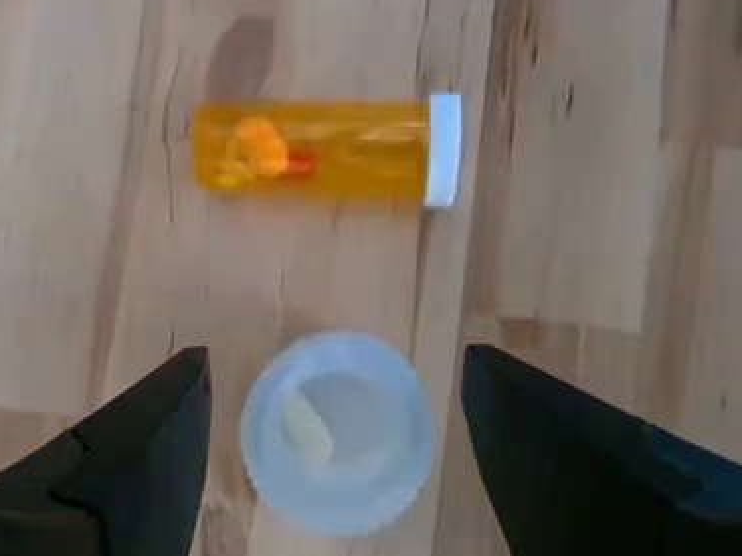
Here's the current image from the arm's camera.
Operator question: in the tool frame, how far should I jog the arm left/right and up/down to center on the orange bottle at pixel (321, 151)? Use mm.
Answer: left 1mm / up 25mm
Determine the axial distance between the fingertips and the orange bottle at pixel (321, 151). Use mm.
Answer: 63mm
